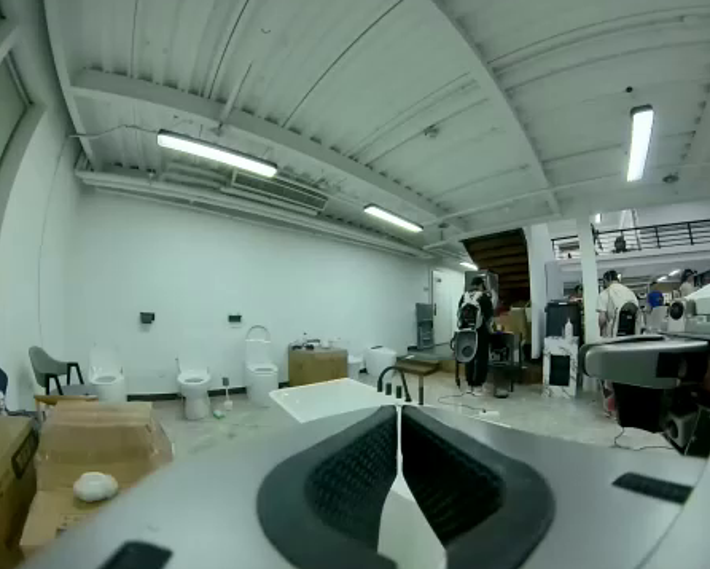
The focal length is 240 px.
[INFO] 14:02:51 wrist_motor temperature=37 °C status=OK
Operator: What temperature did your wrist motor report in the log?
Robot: 37 °C
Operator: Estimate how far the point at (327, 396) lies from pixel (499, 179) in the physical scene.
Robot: 335 cm
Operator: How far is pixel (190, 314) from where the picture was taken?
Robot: 309 cm
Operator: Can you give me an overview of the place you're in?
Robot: I'm in a large indoor space with pale walls, a beamed ceiling and long strip lights. Several toilets are lined up near the far wall, and there are cardboard boxes to the left. On the right, people are standing among equipment, with a railing visible higher up.
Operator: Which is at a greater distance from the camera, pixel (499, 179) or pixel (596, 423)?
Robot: pixel (499, 179)
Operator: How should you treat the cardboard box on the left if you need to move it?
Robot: Grip it gently to avoid crushing it.
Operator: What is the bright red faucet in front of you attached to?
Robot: The faucet is black, not red, and it stands by a white basin-like surface.
